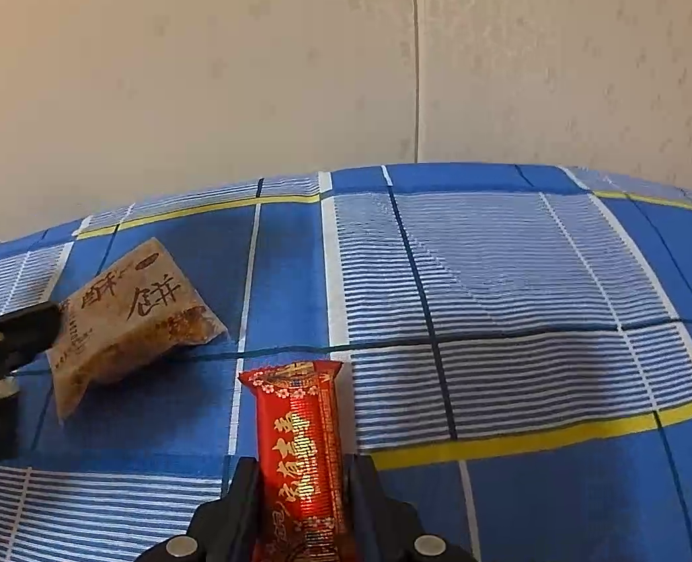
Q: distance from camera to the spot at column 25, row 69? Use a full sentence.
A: The camera is separated from the spot at column 25, row 69 by 7.8 in.
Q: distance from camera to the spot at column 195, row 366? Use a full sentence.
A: The camera is separated from the spot at column 195, row 366 by 6.0 in.
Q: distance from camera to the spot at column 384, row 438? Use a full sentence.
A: The camera is separated from the spot at column 384, row 438 by 5.0 in.
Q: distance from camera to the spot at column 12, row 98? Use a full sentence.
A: The camera is separated from the spot at column 12, row 98 by 8.2 in.
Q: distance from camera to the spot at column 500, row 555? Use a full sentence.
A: The camera is separated from the spot at column 500, row 555 by 3.8 in.
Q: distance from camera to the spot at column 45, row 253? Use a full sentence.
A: The camera is separated from the spot at column 45, row 253 by 8.9 in.
